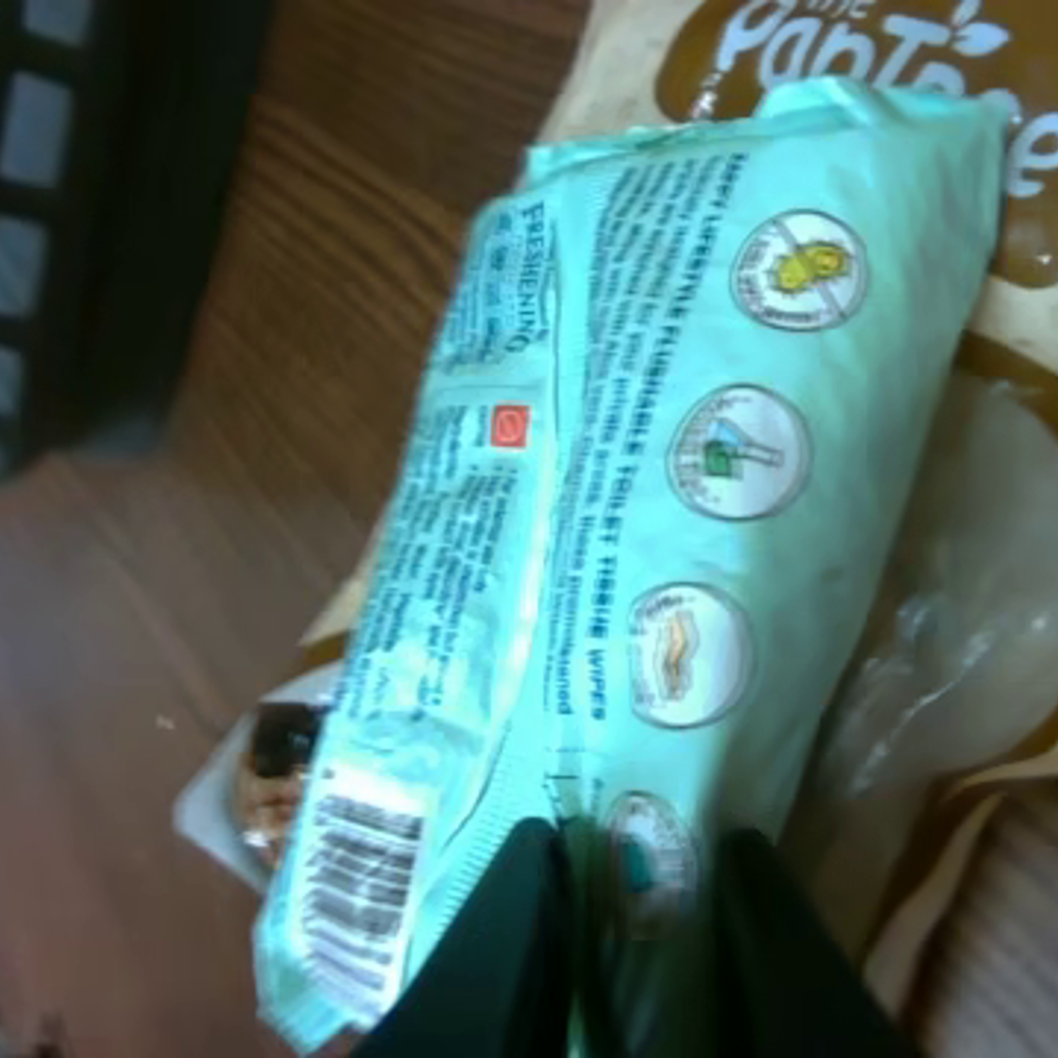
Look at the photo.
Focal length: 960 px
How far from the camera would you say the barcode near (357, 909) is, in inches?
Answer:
approximately 4.3 in
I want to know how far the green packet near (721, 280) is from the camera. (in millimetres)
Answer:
approximately 98 mm
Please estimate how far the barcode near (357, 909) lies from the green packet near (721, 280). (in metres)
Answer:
approximately 0.082 m
